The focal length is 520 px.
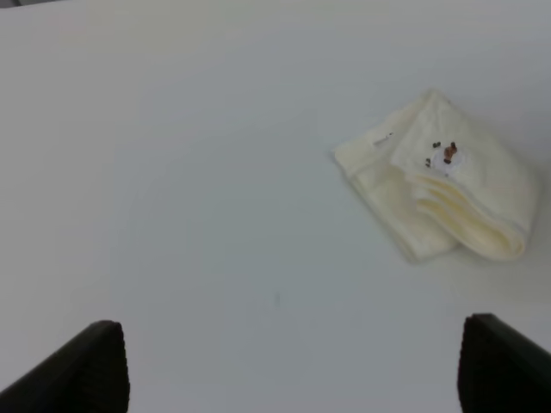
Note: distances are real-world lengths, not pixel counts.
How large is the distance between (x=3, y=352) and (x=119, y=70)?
270 mm

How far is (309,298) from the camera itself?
42.4cm

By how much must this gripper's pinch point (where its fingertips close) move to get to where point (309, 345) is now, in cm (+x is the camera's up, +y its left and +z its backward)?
(-7.6, -1.9, -28.7)

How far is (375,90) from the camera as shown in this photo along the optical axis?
50.4 centimetres

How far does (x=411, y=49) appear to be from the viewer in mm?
526

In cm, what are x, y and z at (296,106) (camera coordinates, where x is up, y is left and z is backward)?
(9.9, -1.5, -49.5)

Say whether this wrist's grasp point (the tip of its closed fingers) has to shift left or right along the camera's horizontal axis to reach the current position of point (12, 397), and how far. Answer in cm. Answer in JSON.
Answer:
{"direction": "left", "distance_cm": 4.8}

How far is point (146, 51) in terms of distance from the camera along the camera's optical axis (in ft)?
1.687

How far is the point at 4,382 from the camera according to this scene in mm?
395

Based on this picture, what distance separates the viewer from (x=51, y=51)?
509 millimetres

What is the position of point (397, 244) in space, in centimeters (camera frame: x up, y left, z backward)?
(-2.9, -9.9, -44.4)

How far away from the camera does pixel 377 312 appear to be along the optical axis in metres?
0.425

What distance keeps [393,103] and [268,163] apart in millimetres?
136

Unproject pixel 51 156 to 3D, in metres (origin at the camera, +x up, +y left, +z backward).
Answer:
(0.049, 0.205, -0.470)

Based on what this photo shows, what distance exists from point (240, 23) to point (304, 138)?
145 millimetres

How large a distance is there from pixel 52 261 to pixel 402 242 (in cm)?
29.1

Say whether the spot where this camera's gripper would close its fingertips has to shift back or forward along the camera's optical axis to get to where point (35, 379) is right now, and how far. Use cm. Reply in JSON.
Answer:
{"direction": "back", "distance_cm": 3.0}

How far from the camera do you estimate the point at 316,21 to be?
53.2 centimetres

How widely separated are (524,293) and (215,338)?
251mm

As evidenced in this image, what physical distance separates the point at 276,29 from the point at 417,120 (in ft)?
0.566

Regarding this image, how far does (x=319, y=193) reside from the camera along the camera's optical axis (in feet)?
1.510

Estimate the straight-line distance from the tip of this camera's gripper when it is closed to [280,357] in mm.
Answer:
293
